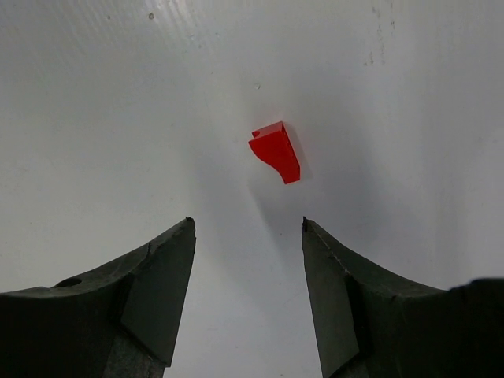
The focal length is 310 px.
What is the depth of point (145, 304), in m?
0.086
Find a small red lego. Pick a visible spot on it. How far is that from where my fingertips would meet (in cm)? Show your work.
Where the fingertips would meet: at (247, 225), depth: about 14.9 cm
Small red lego: at (270, 145), depth: about 16.9 cm
Forward = object depth - fingertip depth = 16.9 - 14.9 = 2.0 cm
Right of the fingertips: about 1.2 cm
Down from the fingertips: about -4.1 cm
Total distance = sqrt(forward^2 + right^2 + down^2) = sqrt(2.0^2 + 1.2^2 + (-4.1)^2) = 4.7 cm
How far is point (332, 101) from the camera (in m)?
0.165
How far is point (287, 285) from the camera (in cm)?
24.0
